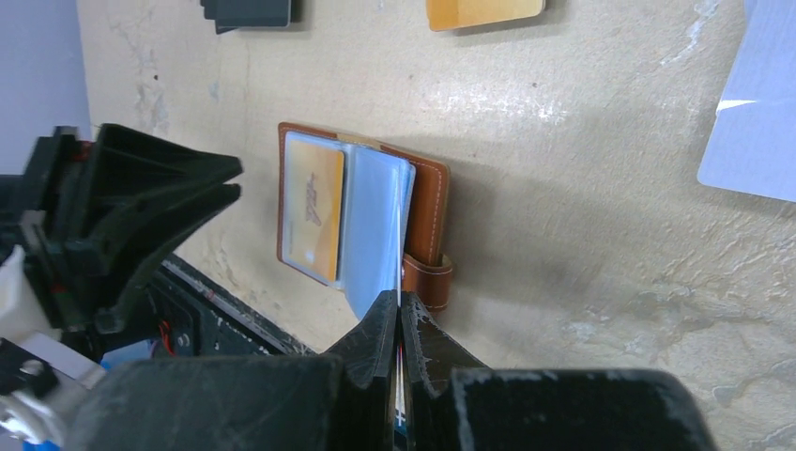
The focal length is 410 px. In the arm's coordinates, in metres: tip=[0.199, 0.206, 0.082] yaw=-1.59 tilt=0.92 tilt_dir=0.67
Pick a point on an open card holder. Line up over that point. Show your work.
Open card holder: at (427, 201)
Going straight down, the gripper lands at: (495, 266)
Offset right in the image: about -0.018 m
Offset up in the image: about 0.033 m
Image right, in the arm's axes = (cos(yaw), sin(yaw)) = (cos(-1.59), sin(-1.59)) = (-0.019, -1.000)
Image up, in the arm's axes = (-sin(yaw), cos(yaw)) = (1.000, -0.019)
Move = offset right * image right + offset up * image up = -0.018 * (-0.019, -1.000) + 0.033 * (1.000, -0.019) = (0.033, 0.017) m
Target = tip + move = (0.199, 0.206) + (0.033, 0.017) = (0.232, 0.223) m
Length of the move = sqrt(0.033^2 + 0.017^2) = 0.037 m
Lined up before the move (within 0.02 m)? 0.037 >= 0.02, so no
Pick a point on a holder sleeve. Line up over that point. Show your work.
Holder sleeve: at (375, 225)
Going straight down, the gripper lands at: (495, 266)
Offset right in the image: about -0.053 m
Offset up in the image: about 0.019 m
Image right, in the arm's axes = (cos(yaw), sin(yaw)) = (cos(-1.59), sin(-1.59)) = (-0.019, -1.000)
Image up, in the arm's axes = (-sin(yaw), cos(yaw)) = (1.000, -0.019)
Move = offset right * image right + offset up * image up = -0.053 * (-0.019, -1.000) + 0.019 * (1.000, -0.019) = (0.020, 0.053) m
Target = tip + move = (0.199, 0.206) + (0.020, 0.053) = (0.219, 0.259) m
Length of the move = sqrt(0.020^2 + 0.053^2) = 0.057 m
Lined up before the move (within 0.02 m)? 0.057 >= 0.02, so no
